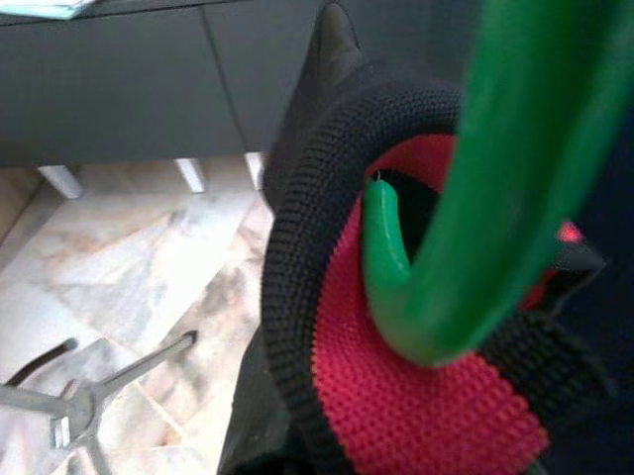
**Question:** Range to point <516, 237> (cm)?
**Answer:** About 5.9cm.

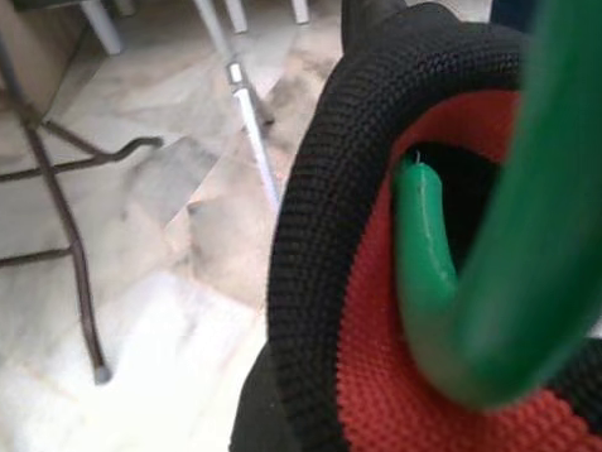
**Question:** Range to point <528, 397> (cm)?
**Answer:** About 6.3cm.

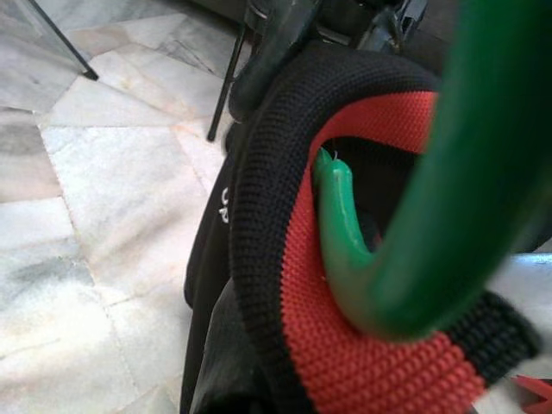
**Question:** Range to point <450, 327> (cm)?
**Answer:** About 6.2cm.

